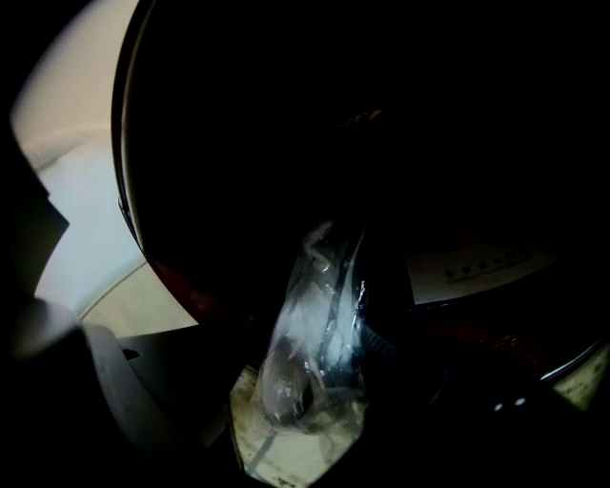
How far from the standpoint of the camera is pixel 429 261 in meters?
0.131

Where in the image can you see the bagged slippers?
(319, 335)

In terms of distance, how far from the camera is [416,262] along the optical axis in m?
0.137

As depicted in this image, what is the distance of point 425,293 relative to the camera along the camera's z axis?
0.107 meters
